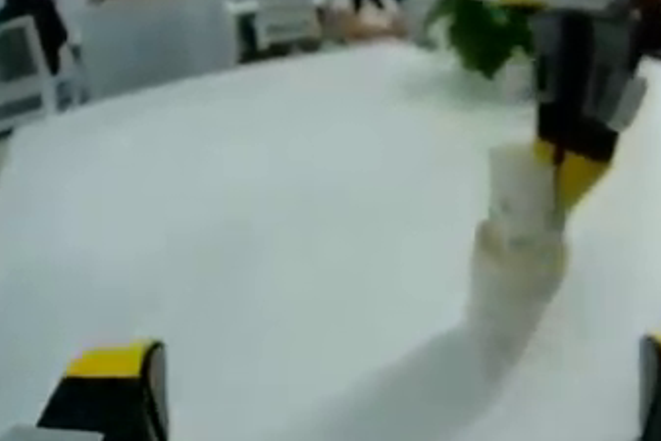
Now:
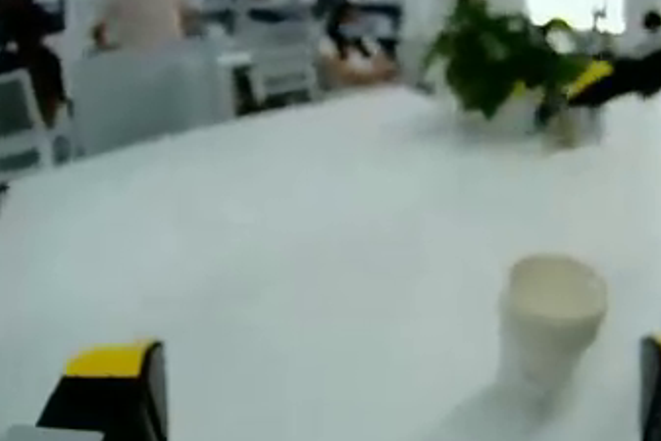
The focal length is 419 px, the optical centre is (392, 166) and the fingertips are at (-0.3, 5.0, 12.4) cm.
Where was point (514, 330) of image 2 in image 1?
[497, 297]
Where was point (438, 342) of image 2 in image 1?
[424, 297]
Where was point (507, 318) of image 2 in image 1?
[489, 284]
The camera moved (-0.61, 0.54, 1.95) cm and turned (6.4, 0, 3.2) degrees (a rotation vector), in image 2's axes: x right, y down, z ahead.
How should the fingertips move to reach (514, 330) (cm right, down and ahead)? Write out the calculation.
In image 1: (497, 297)
Lens distortion: too large to triangulate
Estimated depth ≈ 23.8 cm
Right of the camera ≈ 7.6 cm
Down from the camera ≈ 10.2 cm
Offset = (right, down, depth) - fingertips = (7.6, 10.2, 23.8) - (-0.3, 5.0, 12.4) = (7.9, 5.2, 11.4) cm
Between the fingers? no
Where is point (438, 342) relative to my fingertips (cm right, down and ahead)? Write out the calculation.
In image 1: (424, 297)
Lens distortion: small
With the camera's turn undone = (424, 297) rotated by (-6.4, 0, -3.2) degrees = (434, 348)
Disparity in y = 348 - 342 = 6 px, too small to triangulate
Estimated depth ≈ 35.4 cm
Right of the camera ≈ 4.1 cm
Down from the camera ≈ 15.9 cm
Offset = (right, down, depth) - fingertips = (4.1, 15.9, 35.4) - (-0.3, 5.0, 12.4) = (4.4, 10.9, 23.0) cm
Between the fingers? no
